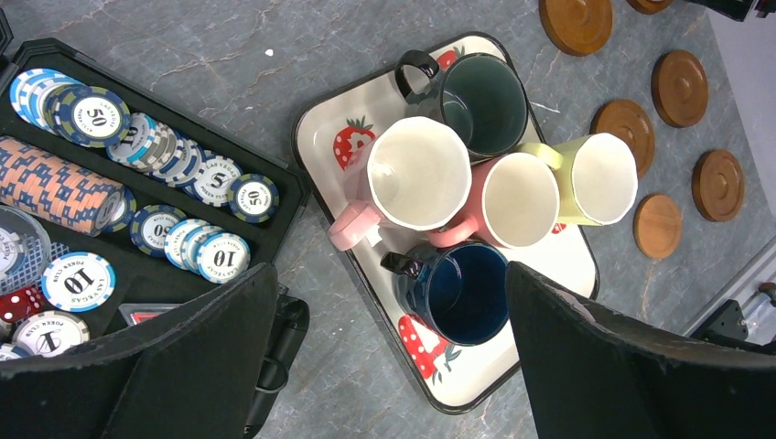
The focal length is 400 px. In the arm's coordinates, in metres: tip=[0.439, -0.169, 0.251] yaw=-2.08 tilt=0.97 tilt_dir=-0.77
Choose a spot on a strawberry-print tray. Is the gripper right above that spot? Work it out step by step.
Strawberry-print tray: pixel (459, 372)
Going straight down, the gripper lands at: (304, 251)
Offset right in the picture ≈ 0.167 m
Offset up in the picture ≈ -0.136 m
Picture right, in the arm's axes = (cos(yaw), sin(yaw)) = (cos(-2.08), sin(-2.08)) = (-0.487, -0.873)
Picture up, in the arm's axes = (-sin(yaw), cos(yaw)) = (0.873, -0.487)
Move = offset right × picture right + offset up × picture up = 0.167 × (-0.487, -0.873) + (-0.136) × (0.873, -0.487) = (-0.200, -0.080) m
Goal = tip + move = (0.439, -0.169) + (-0.200, -0.080) = (0.239, -0.249) m
Distance to move = √((-0.200)² + (-0.080)²) = 0.215 m
Lined up (within 0.02 m)? 0.215 ≥ 0.02, so no
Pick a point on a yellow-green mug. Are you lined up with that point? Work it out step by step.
Yellow-green mug: pixel (591, 162)
Going straight down, the gripper lands at: (304, 251)
Offset right in the picture ≈ 0.262 m
Offset up in the picture ≈ 0.083 m
Picture right, in the arm's axes = (cos(yaw), sin(yaw)) = (cos(-2.08), sin(-2.08)) = (-0.487, -0.873)
Picture up, in the arm's axes = (-sin(yaw), cos(yaw)) = (0.873, -0.487)
Move = offset right × picture right + offset up × picture up = 0.262 × (-0.487, -0.873) + 0.083 × (0.873, -0.487) = (-0.055, -0.269) m
Goal = tip + move = (0.439, -0.169) + (-0.055, -0.269) = (0.384, -0.438) m
Distance to move = √((-0.055)² + (-0.269)²) = 0.275 m
Lined up (within 0.02 m)? 0.275 ≥ 0.02, so no
